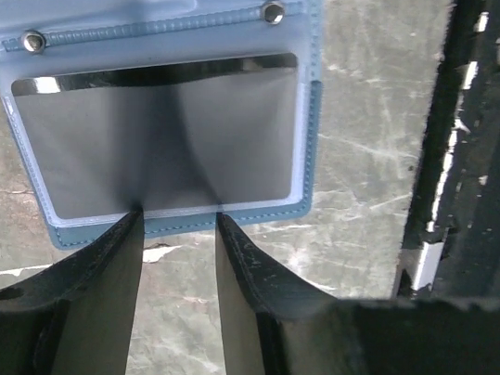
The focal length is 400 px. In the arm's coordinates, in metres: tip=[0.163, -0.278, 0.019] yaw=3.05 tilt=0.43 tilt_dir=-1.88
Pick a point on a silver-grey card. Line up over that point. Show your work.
Silver-grey card: at (155, 139)
Going straight down, the gripper lands at: (178, 221)
Gap right in the image ≈ -0.007 m
Gap up in the image ≈ 0.034 m
Image right, in the arm's axes = (cos(yaw), sin(yaw)) = (cos(3.05), sin(3.05)) = (-0.996, 0.091)
Image up, in the arm's axes = (-sin(yaw), cos(yaw)) = (-0.091, -0.996)
Move = gap right × image right + gap up × image up = -0.007 × (-0.996, 0.091) + 0.034 × (-0.091, -0.996) = (0.004, -0.035) m
New position = tip + move = (0.163, -0.278) + (0.004, -0.035) = (0.167, -0.313) m
Distance to move = √(0.004² + (-0.035)²) = 0.035 m
Lined up before moving (within 0.02 m)? 0.035 ≥ 0.02, so no
